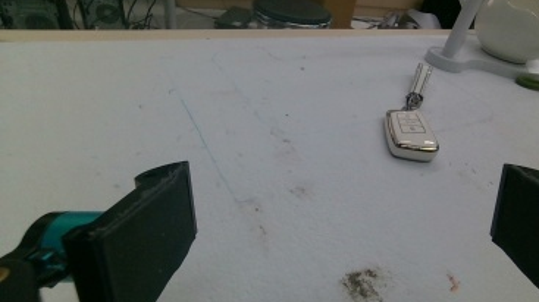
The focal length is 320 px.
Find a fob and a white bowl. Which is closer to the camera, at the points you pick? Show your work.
Fob: at (411, 140), depth ≈ 26.7 cm
White bowl: at (522, 30), depth ≈ 45.7 cm
Compare the depths: 26.7 < 45.7
Closer to the camera: fob
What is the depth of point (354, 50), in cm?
45.0
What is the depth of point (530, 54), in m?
0.480
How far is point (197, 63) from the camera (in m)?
0.333
